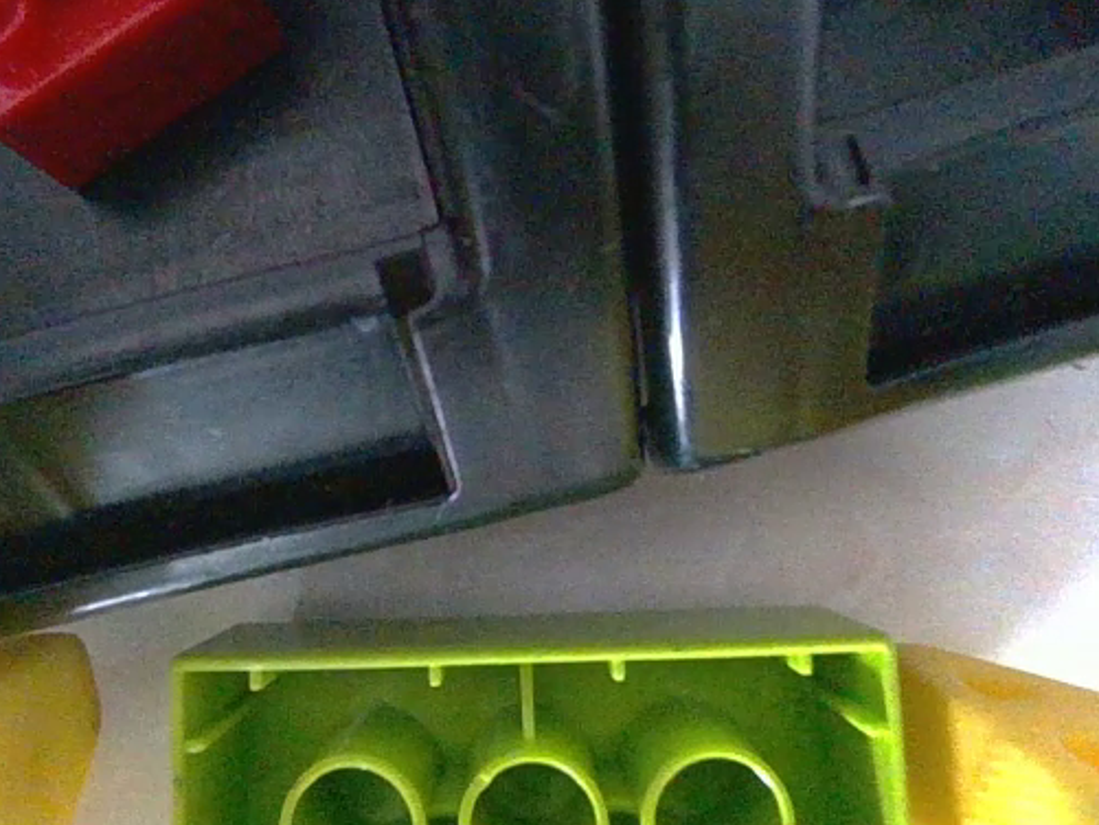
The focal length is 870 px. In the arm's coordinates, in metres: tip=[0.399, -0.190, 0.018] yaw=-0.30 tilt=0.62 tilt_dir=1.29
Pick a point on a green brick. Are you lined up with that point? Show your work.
Green brick: at (538, 755)
Where the gripper would land if lowered vertically: (473, 684)
Error right in the picture: about 0.006 m
Error up in the picture: about -0.003 m
Picture right, in the arm's axes = (cos(yaw), sin(yaw)) = (cos(-0.30), sin(-0.30)) = (0.955, -0.296)
Picture up, in the arm's axes = (-sin(yaw), cos(yaw)) = (0.296, 0.955)
Move = error right * picture right + error up * picture up = 0.006 * (0.955, -0.296) + (-0.003) * (0.296, 0.955) = (0.005, -0.005) m
New position = tip + move = (0.399, -0.190) + (0.005, -0.005) = (0.404, -0.195) m
Length of the move = sqrt(0.005^2 + (-0.005)^2) = 0.007 m
Lined up (within 0.02 m)? 0.007 < 0.02, so yes
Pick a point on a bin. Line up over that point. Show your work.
Bin: at (527, 165)
Where the gripper would land if lowered vertically: (473, 684)
Error right in the picture: about 0.003 m
Error up in the picture: about 0.038 m
Picture right, in the arm's axes = (cos(yaw), sin(yaw)) = (cos(-0.30), sin(-0.30)) = (0.955, -0.296)
Picture up, in the arm's axes = (-sin(yaw), cos(yaw)) = (0.296, 0.955)
Move = error right * picture right + error up * picture up = 0.003 * (0.955, -0.296) + 0.038 * (0.296, 0.955) = (0.014, 0.035) m
New position = tip + move = (0.399, -0.190) + (0.014, 0.035) = (0.413, -0.155) m
Length of the move = sqrt(0.014^2 + 0.035^2) = 0.038 m
Already lined up (within 0.02 m)? 0.038 >= 0.02, so no
